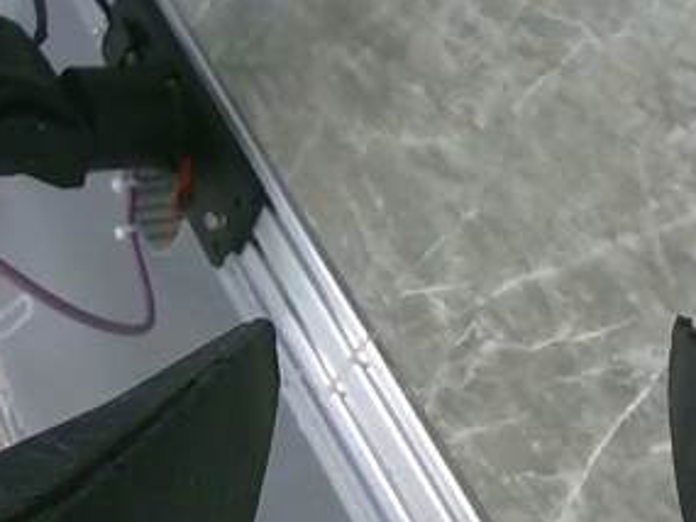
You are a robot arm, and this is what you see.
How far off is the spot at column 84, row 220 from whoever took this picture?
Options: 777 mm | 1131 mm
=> 777 mm
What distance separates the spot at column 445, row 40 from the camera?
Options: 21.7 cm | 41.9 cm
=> 41.9 cm
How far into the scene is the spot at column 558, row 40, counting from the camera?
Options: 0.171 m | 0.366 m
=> 0.366 m
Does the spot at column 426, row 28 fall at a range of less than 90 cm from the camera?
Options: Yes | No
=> Yes
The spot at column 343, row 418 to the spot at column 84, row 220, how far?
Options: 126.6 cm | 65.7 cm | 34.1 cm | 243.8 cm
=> 34.1 cm
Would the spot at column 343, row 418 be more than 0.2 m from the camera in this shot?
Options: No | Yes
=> Yes
